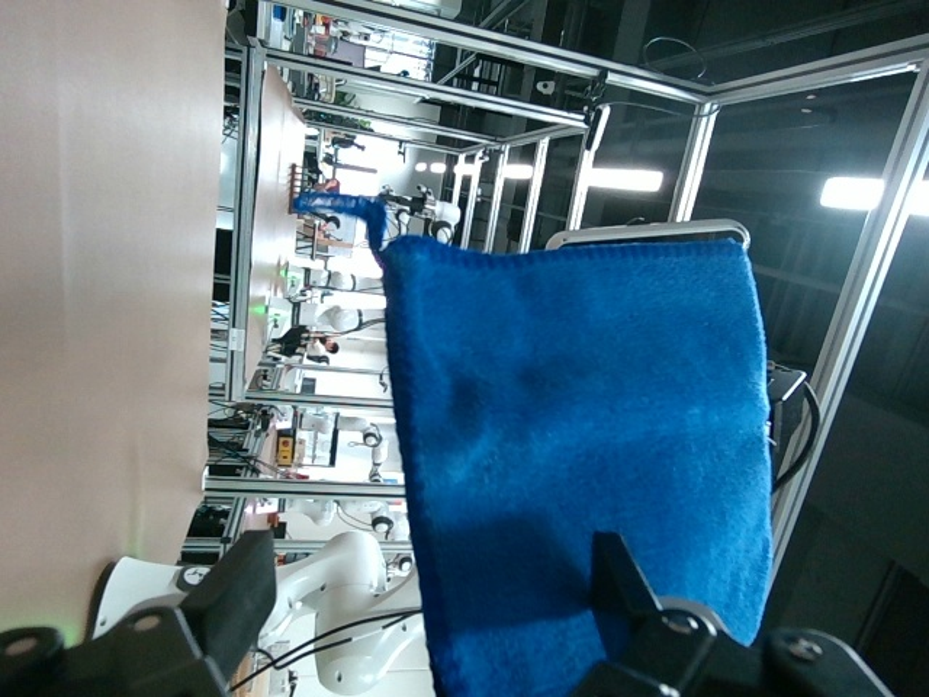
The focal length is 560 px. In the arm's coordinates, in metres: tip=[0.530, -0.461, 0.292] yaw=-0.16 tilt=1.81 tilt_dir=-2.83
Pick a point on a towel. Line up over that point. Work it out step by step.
Towel: at (578, 385)
Going straight down, the gripper lands: left of the image
Error right in the image: about 0.024 m
Error up in the image: about -0.051 m
Image right, in the arm's axes = (cos(yaw), sin(yaw)) = (cos(-0.16), sin(-0.16)) = (0.987, -0.159)
Image up, in the arm's axes = (-sin(yaw), cos(yaw)) = (0.159, 0.987)
Move = error right * image right + error up * image up = 0.024 * (0.987, -0.159) + (-0.051) * (0.159, 0.987) = (0.016, -0.054) m
New position = tip + move = (0.530, -0.461) + (0.016, -0.054) = (0.546, -0.515) m
Length of the move = sqrt(0.016^2 + (-0.054)^2) = 0.056 m
Lined up before the move (within 0.02 m)? 0.056 >= 0.02, so no
